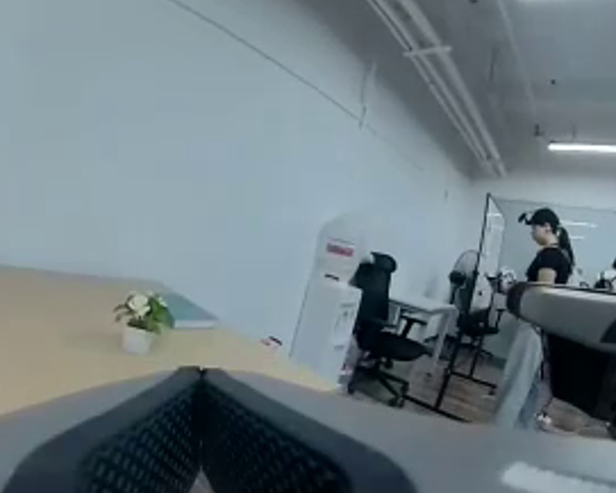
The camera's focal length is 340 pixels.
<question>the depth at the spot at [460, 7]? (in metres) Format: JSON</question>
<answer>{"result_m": 3.02}</answer>
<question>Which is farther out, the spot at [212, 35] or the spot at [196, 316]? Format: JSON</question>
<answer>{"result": "spot at [212, 35]"}</answer>
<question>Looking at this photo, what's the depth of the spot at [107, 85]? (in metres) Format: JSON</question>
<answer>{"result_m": 1.13}</answer>
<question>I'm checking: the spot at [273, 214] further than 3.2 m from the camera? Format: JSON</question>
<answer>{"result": false}</answer>
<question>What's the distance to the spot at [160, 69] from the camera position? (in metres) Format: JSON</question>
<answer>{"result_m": 1.30}</answer>
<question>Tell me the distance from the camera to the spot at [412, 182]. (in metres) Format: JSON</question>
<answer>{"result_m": 3.73}</answer>
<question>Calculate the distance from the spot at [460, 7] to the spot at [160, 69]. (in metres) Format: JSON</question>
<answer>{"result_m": 3.19}</answer>
